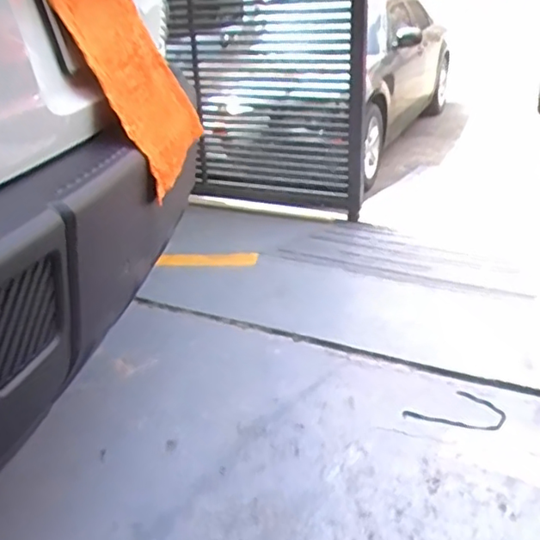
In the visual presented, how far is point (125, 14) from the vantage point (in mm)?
1013

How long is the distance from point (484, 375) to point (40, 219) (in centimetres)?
175.6

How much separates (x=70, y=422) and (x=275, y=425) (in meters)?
0.531

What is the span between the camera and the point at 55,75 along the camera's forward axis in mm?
761

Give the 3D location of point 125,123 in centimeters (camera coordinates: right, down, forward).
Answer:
(-20.0, -20.4, 84.6)

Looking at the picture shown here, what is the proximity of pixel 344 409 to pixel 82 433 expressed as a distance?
71.5 centimetres

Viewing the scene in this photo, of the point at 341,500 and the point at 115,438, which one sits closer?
the point at 341,500

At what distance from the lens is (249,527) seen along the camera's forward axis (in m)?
1.289

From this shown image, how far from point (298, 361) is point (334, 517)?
76.9 centimetres

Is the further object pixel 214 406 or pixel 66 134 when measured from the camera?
pixel 214 406

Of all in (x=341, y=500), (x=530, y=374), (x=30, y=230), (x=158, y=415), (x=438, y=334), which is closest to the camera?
(x=30, y=230)

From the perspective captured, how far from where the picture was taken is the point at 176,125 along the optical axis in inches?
42.30

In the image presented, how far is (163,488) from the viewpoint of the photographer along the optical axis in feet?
4.563

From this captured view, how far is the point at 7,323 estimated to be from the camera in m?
0.577

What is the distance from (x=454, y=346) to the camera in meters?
2.224

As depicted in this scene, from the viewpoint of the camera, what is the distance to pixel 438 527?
1311 mm

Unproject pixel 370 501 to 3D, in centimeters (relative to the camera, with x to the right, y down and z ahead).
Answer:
(22.1, 51.3, 137.8)

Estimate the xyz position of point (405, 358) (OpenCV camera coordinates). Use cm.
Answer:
(46.5, 30.3, 214.3)

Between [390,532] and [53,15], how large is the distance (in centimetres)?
114.0

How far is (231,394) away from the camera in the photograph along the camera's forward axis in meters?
1.801

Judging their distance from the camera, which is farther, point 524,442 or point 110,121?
point 524,442

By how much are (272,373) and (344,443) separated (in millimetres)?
414

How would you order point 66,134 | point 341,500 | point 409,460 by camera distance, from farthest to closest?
1. point 409,460
2. point 341,500
3. point 66,134
